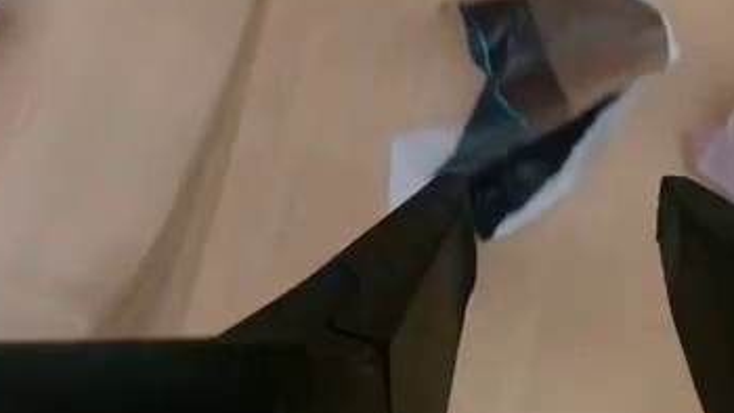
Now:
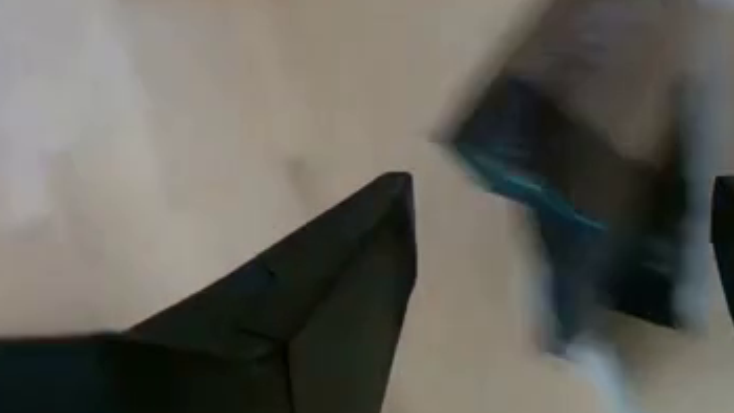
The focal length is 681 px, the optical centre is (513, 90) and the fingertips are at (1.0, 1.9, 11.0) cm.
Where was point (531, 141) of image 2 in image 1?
[511, 48]
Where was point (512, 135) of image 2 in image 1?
[505, 41]
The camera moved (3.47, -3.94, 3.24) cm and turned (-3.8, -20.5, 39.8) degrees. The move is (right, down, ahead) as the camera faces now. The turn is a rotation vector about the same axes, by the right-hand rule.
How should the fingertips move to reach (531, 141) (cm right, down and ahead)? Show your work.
Match in image 1: (511, 48)
Lens distortion: small
Corrected for the turn = (511, 48) rotated by (3.8, 20.5, -39.8) degrees = (700, -72)
Shift in y = -72 - 141 = -213 px
Pixels from centre = -72 - 90 = -162 px
Depth = (focal length * move down - pixels from centre * move ahead) / shift = (681 * (-3.94) - (-162) * 3.24) / (-213) = (-2683.14 - (-524.88)) / (-213) = -2158.26 / (-213) = 10.1 cm
Right of the camera = (x - centre x) * depth / focal length = (531 - 513) * 10.1 / 681 = 0.3 cm
Down from the camera = (y - centre y) * depth / focal length = (141 - 90) * 10.1 / 681 = 0.8 cm
From the fingertips = (right, down, depth) - fingertips = (0.3, 0.8, 10.1) - (1.0, 1.9, 11.0) = (-0.7, -1.1, -0.9) cm
Is that point where the fingertips would close? maybe
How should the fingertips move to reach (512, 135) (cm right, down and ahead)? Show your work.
Match in image 1: (505, 41)
Lens distortion: small
Corrected for the turn = (505, 41) rotated by (3.8, 20.5, -39.8) degrees = (690, -73)
Shift in y = -73 - 135 = -208 px
Pixels from centre = -73 - 90 = -163 px
Depth = (focal length * move down - pixels from centre * move ahead) / shift = (681 * (-3.94) - (-163) * 3.24) / (-208) = (-2683.14 - (-528.12)) / (-208) = -2155.02 / (-208) = 10.4 cm
Right of the camera = (x - centre x) * depth / focal length = (512 - 513) * 10.4 / 681 = 0.0 cm
Down from the camera = (y - centre y) * depth / focal length = (135 - 90) * 10.4 / 681 = 0.7 cm
From the fingertips = (right, down, depth) - fingertips = (0.0, 0.7, 10.4) - (1.0, 1.9, 11.0) = (-1.0, -1.2, -0.6) cm
Is that point where the fingertips would close? maybe
